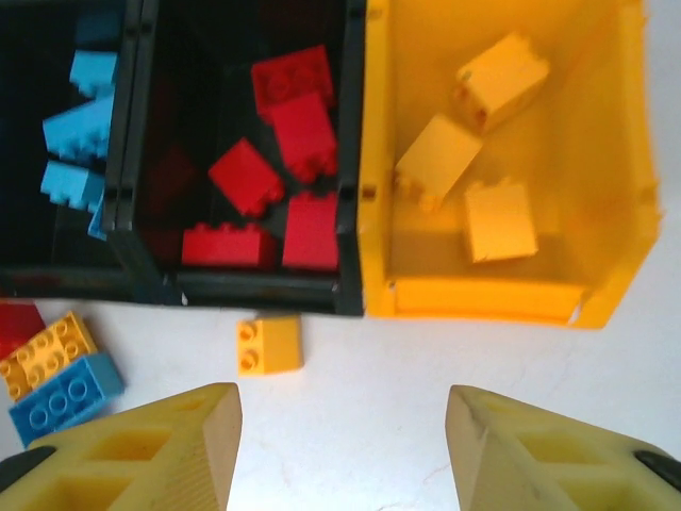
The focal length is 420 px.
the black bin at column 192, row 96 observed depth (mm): 255
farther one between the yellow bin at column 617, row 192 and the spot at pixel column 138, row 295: spot at pixel column 138, row 295
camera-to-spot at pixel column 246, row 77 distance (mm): 290
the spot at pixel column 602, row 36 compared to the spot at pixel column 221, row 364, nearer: spot at pixel column 602, row 36
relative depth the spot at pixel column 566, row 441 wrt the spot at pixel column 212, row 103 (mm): -210
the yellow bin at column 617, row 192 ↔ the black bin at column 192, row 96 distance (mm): 235
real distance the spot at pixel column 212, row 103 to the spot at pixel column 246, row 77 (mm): 32
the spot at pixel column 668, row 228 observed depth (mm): 236
